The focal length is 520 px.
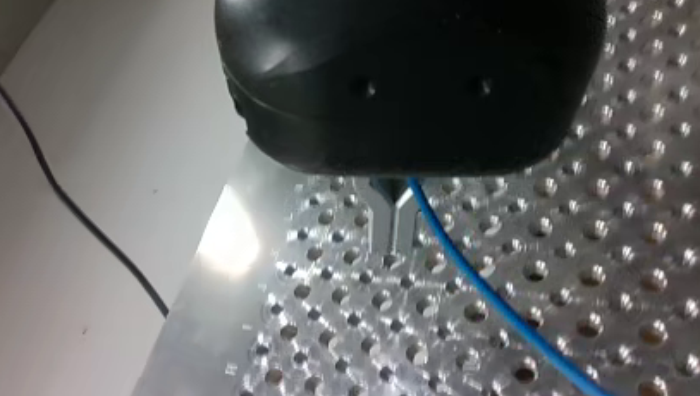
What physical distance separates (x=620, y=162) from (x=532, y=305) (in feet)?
0.241

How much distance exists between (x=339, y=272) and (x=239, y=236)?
6.6 cm

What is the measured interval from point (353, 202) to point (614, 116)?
4.94 inches

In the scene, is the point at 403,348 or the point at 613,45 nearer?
the point at 403,348

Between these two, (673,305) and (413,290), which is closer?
(673,305)

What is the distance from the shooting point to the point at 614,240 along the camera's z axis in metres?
0.203

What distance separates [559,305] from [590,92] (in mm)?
107

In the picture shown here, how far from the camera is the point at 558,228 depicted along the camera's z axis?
0.214 meters

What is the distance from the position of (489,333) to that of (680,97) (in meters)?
0.132

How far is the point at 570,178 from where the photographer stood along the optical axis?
225 millimetres

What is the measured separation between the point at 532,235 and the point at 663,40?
0.386 ft

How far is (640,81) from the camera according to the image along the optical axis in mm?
239

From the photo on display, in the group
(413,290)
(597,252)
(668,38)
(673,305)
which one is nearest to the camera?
(673,305)

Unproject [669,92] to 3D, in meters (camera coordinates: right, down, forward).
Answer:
(0.140, -0.046, 0.230)

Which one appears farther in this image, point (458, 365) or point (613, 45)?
point (613, 45)

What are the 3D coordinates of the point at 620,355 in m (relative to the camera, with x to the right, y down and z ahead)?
(0.093, 0.054, 0.180)

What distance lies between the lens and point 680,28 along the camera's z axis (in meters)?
0.246

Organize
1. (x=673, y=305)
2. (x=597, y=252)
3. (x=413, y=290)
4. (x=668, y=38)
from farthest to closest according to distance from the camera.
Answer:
(x=668, y=38)
(x=413, y=290)
(x=597, y=252)
(x=673, y=305)

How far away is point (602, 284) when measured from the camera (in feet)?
0.641

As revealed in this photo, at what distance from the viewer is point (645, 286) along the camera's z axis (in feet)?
0.624

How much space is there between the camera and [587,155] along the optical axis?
228 millimetres

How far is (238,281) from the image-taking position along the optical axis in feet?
0.857

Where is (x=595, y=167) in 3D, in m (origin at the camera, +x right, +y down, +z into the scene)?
(0.104, -0.013, 0.223)
